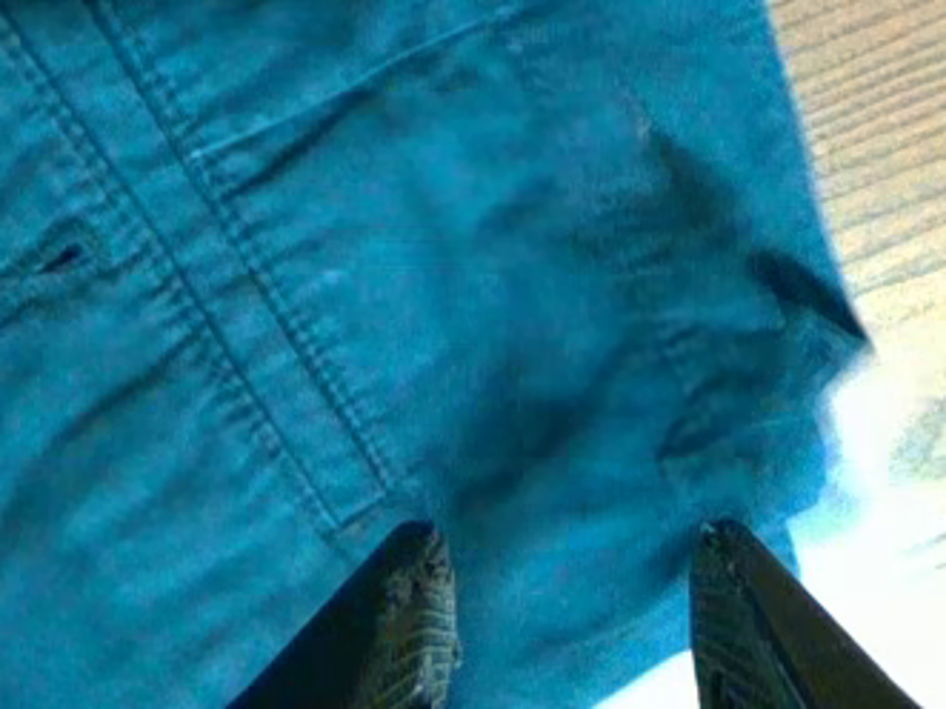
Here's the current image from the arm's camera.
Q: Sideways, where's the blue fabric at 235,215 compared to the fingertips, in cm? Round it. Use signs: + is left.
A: 6
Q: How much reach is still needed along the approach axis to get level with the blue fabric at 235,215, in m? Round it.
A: 0.09
